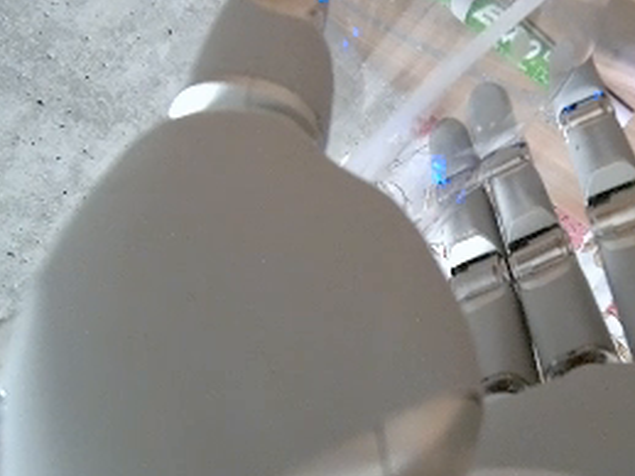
range to the surface at [33, 15]	71.1 cm.
distance camera to the surface at [13, 35]	71.4 cm.
the surface at [160, 430] camera distance	4.9 cm.
camera depth of the surface at [1, 307]	85.9 cm.
the surface at [33, 145] z-depth	77.5 cm.
farther from lens, the surface at [104, 116] or the surface at [266, 388]	The surface at [104, 116].
